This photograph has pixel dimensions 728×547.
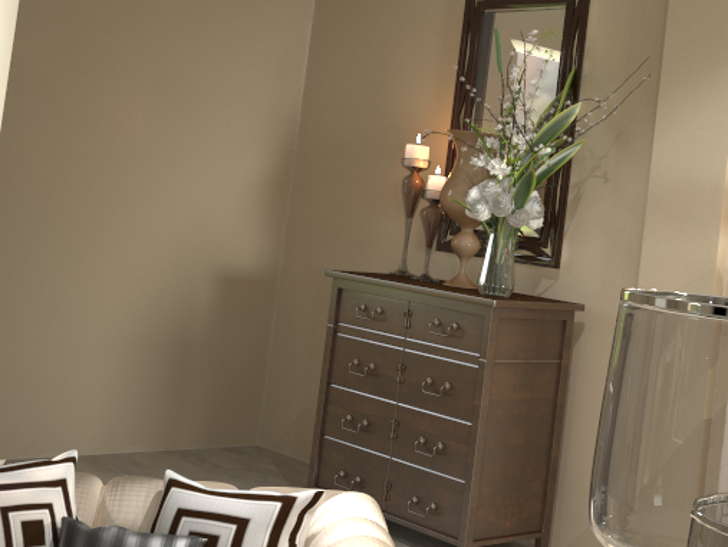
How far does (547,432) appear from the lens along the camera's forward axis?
411 cm

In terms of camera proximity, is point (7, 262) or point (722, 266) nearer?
point (722, 266)

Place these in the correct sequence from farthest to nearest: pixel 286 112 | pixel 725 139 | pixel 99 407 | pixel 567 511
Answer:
pixel 286 112
pixel 99 407
pixel 567 511
pixel 725 139

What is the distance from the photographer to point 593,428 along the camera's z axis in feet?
13.5

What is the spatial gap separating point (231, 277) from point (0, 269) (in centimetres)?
97

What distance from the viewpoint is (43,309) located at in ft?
15.8

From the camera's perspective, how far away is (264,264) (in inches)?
213

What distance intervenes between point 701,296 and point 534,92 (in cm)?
258

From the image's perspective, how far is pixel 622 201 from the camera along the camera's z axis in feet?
13.3

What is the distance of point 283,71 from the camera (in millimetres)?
5333

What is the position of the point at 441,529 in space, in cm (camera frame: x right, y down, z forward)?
(24, 78, 400)

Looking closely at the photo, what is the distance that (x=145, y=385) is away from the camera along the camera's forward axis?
201 inches

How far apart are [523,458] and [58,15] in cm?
230

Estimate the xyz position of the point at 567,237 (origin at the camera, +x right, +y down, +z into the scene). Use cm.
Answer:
(68, -12, 424)

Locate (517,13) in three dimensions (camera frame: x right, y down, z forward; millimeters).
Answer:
(546, -928, 4470)

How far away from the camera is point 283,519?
207 centimetres

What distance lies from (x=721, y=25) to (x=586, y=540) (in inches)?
66.5

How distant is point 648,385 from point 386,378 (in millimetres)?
2922

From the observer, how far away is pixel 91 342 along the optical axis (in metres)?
4.94

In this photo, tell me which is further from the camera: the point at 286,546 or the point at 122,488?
the point at 122,488

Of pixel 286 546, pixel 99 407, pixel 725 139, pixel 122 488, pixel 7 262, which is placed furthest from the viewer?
pixel 99 407

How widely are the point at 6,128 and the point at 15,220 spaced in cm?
33

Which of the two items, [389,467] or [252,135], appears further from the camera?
[252,135]
